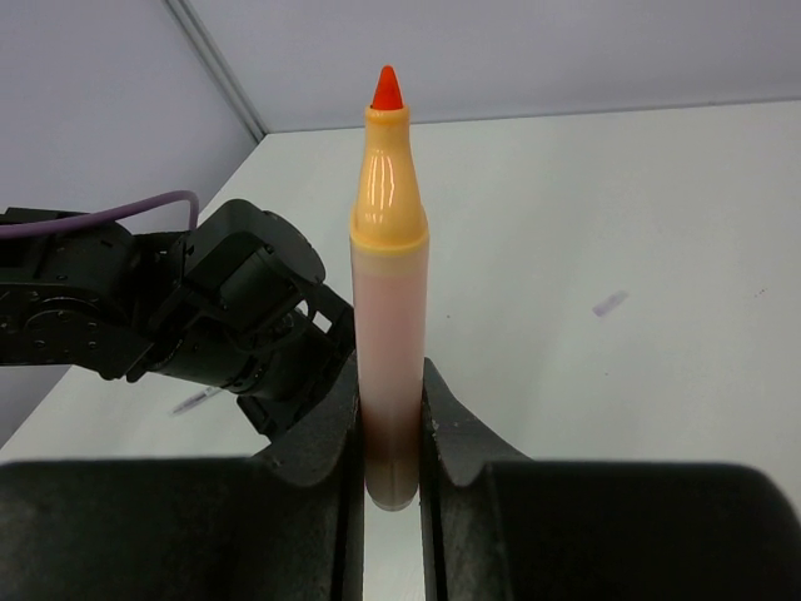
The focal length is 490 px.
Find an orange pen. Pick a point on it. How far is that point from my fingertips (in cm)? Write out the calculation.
Where the fingertips would meet: at (391, 370), depth ~ 14.9 cm
Orange pen: at (388, 218), depth ~ 7.8 cm
Ahead = object depth - fingertip depth = 7.8 - 14.9 = -7.1 cm
Right of the fingertips ~ 0.0 cm
Down from the fingertips ~ -3.4 cm
Distance = sqrt(ahead**2 + right**2 + down**2) = sqrt((-7.1)**2 + 0.0**2 + (-3.4)**2) = 7.9 cm
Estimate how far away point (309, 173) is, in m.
0.812
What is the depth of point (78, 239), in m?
0.253
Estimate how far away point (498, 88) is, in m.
0.708
